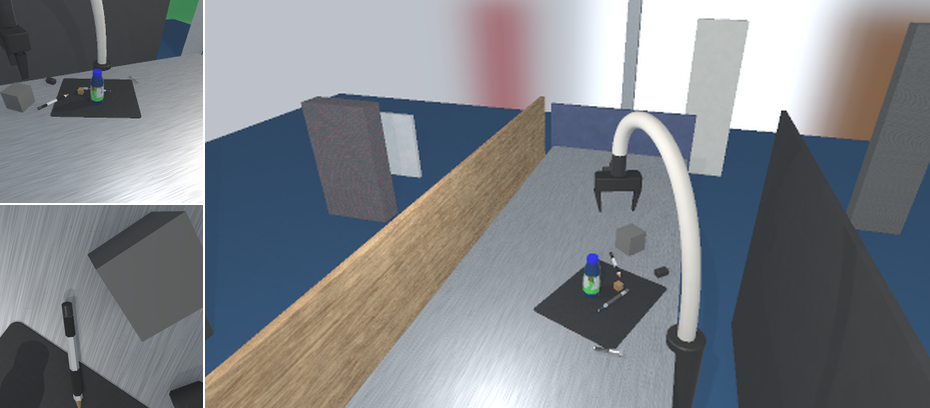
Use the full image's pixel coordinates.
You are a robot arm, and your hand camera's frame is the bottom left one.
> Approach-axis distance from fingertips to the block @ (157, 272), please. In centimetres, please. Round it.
approximately 8 cm
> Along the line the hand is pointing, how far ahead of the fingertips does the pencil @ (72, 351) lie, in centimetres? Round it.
approximately 13 cm
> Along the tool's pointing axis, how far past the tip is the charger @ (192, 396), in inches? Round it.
approximately 5 in
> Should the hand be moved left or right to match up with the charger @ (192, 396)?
right
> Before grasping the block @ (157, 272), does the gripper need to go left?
no
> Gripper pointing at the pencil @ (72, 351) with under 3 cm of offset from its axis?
no
